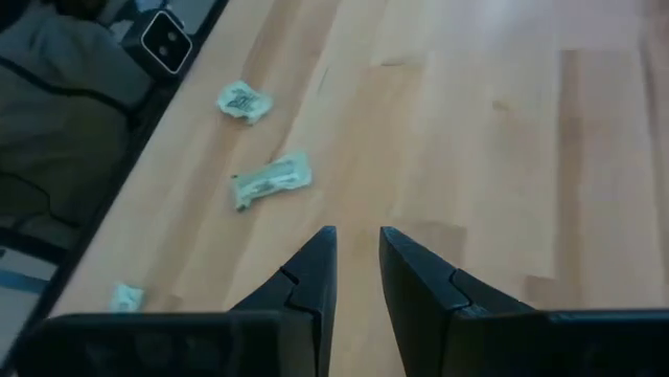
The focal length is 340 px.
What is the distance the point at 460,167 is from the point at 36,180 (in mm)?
620

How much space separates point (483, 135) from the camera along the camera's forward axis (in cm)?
21.1

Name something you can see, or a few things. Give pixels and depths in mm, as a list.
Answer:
- loose packets (271, 179): 233 mm

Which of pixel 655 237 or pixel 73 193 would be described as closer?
pixel 655 237

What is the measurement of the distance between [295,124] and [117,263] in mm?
168

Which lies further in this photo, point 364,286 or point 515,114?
point 515,114

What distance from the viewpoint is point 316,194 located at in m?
0.23

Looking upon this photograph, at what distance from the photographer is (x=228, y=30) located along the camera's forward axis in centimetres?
35.1

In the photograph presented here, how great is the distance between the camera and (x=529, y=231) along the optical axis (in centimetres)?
17.8

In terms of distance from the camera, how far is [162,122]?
0.31 meters

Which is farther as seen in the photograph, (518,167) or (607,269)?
(518,167)

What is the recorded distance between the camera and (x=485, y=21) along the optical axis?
0.25 metres

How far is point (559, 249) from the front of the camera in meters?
0.17

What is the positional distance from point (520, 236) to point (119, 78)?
675mm

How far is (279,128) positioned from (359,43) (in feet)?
0.32

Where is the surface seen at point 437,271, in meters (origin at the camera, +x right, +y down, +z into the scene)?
(0.023, 0.018, 0.073)

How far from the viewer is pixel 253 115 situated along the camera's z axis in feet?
0.89

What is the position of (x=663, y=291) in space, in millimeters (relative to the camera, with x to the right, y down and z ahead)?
(147, 47, 150)
